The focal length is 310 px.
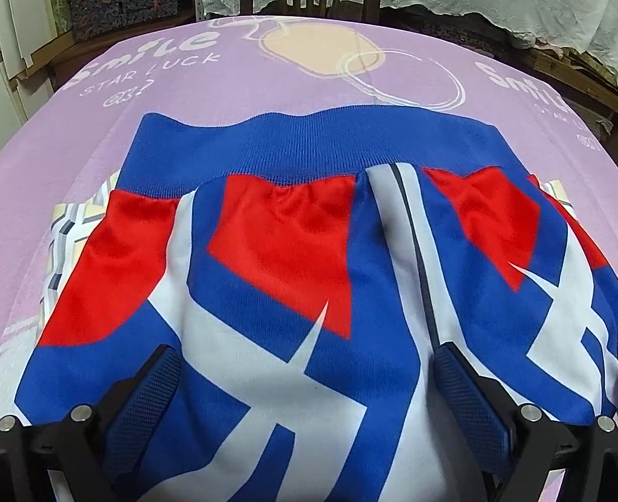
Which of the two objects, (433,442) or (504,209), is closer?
(433,442)

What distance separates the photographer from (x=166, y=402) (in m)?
0.088

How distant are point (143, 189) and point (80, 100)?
0.953 feet

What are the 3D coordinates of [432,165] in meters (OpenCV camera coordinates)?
(0.063, -0.044, 0.146)

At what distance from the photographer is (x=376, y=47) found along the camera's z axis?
14.80 inches

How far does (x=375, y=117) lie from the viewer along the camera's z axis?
0.157 m

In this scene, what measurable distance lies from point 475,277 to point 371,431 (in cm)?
7.2

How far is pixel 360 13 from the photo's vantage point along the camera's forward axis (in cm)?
66.9

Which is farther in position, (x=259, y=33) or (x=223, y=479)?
(x=259, y=33)

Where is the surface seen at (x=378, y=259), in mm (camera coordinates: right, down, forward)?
(27, 3, 119)

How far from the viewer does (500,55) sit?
842mm

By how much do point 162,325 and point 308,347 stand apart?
0.183 feet

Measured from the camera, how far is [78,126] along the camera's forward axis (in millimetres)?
236

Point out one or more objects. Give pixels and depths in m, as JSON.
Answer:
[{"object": "pale checked cloth", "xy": [68, 228], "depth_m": 0.143}, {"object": "ribbed blue waistband", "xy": [308, 146], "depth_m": 0.142}, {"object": "lilac printed tablecloth", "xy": [215, 82], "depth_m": 0.282}]

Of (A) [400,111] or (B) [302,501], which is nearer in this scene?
(B) [302,501]

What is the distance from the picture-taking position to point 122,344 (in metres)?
0.101

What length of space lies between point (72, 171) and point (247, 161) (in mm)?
174

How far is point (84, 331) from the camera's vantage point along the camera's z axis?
101 mm
